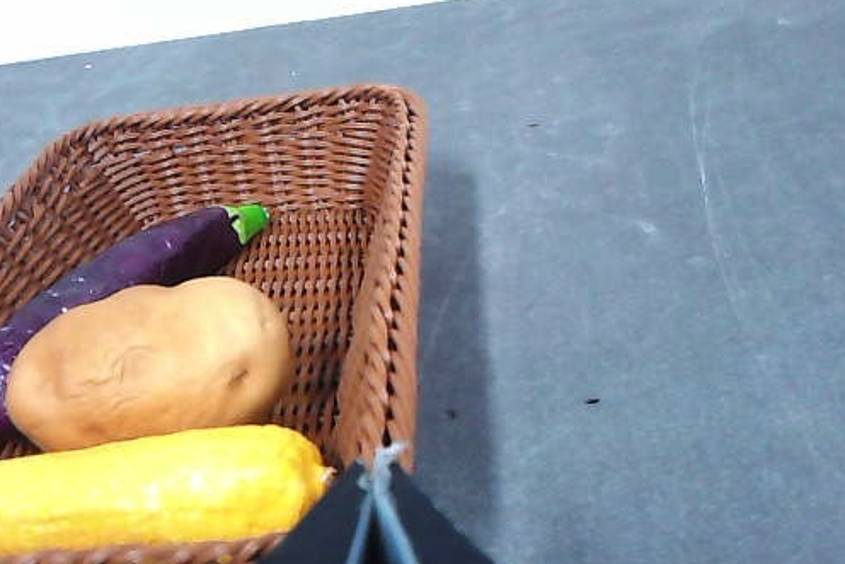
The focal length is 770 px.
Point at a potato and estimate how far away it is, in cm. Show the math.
Location: (152, 360)
Endpoints: (8, 381), (288, 341)
Span in the image = sqrt((288 - 8)**2 + (381 - 341)**2) = 283 px
Actual span ~ 9.0 cm
Depth = focal length * actual span / span in the image = 770 * 9.0 / 283 = 24.5 cm
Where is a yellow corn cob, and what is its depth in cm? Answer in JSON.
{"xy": [224, 483], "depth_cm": 21.5}
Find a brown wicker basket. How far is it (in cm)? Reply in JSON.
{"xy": [329, 159], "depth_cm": 40.0}
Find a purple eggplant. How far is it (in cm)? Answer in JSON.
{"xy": [189, 246], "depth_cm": 33.9}
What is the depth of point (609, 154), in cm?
42.9
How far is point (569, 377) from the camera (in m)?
0.300
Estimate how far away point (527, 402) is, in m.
0.293
